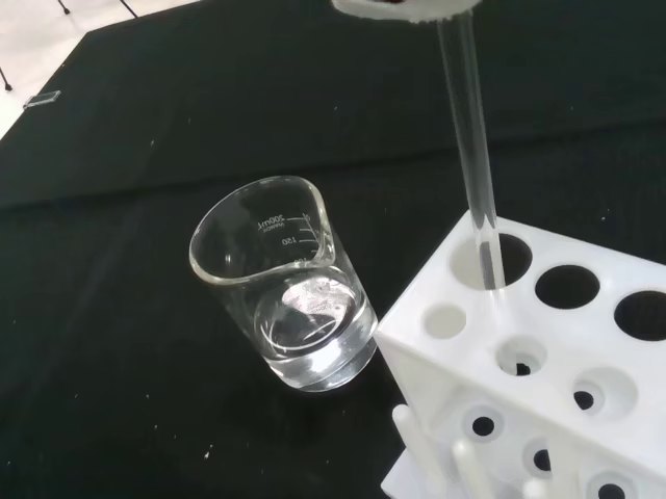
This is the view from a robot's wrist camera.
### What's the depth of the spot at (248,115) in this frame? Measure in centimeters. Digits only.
55.6

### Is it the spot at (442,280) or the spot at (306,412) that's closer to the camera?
spot at (442,280)

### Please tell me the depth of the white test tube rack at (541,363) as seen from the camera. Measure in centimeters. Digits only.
21.3

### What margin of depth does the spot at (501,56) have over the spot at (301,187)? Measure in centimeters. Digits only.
18.3

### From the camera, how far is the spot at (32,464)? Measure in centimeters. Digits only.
37.2

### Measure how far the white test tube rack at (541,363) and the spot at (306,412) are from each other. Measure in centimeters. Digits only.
15.4

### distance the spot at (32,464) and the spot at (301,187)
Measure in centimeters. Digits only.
23.2

